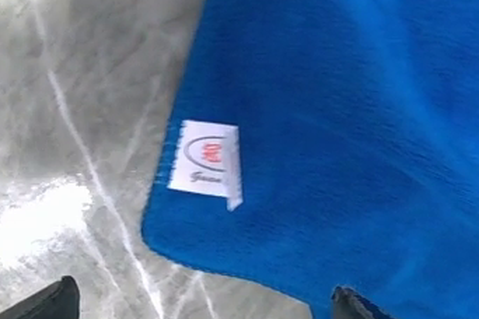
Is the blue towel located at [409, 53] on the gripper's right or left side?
Right

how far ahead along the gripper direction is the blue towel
3.3 inches

